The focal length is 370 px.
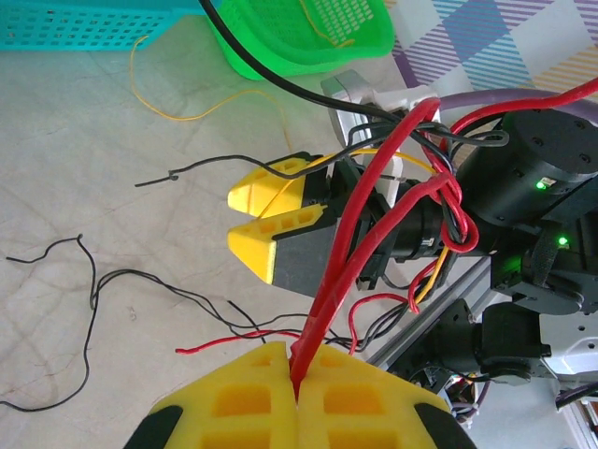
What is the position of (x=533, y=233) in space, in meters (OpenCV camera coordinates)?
(0.157, 0.005, 0.238)

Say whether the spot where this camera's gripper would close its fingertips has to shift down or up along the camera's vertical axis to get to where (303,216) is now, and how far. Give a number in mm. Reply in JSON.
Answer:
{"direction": "up", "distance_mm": 41}

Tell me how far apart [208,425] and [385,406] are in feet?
0.099

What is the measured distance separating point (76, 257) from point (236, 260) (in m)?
0.143

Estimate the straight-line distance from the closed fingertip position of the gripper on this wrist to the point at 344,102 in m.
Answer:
0.136

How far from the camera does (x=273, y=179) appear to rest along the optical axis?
26.9 cm

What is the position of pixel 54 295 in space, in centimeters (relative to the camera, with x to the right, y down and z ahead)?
(-18.1, 5.2, 27.5)

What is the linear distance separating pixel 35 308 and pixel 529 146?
0.337 metres

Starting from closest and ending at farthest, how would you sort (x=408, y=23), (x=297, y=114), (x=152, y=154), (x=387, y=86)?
(x=152, y=154), (x=297, y=114), (x=387, y=86), (x=408, y=23)

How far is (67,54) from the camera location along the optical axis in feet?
1.081

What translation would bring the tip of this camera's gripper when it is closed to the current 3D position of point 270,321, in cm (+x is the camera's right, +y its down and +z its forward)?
(-2.5, 6.3, 28.4)

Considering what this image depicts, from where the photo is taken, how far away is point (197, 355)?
32.4 cm

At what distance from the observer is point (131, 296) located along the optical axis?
1.003ft

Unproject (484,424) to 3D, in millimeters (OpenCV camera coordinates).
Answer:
(282, 293, 536)

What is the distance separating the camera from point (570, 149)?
19.7cm

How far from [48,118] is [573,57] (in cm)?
71.4

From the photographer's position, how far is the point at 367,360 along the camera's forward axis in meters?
0.445

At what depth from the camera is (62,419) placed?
0.841ft

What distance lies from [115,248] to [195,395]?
276 millimetres

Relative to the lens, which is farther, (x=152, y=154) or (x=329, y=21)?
(x=329, y=21)

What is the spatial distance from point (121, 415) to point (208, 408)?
269 millimetres

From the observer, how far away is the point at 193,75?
406 millimetres

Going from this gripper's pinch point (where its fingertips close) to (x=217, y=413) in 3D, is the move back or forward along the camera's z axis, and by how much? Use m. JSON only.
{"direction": "back", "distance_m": 0.026}

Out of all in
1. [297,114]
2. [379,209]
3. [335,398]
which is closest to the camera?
[335,398]

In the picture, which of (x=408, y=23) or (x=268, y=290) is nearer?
(x=268, y=290)

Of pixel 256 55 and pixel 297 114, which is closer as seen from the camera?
pixel 256 55

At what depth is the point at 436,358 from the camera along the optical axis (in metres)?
0.489
